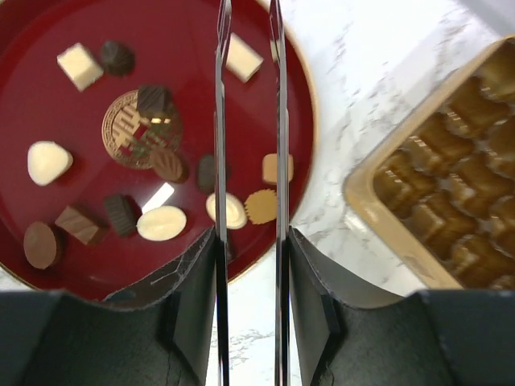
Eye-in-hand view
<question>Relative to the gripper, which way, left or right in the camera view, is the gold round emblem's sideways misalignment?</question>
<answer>left</answer>
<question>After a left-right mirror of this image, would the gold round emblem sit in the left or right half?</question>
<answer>right</answer>
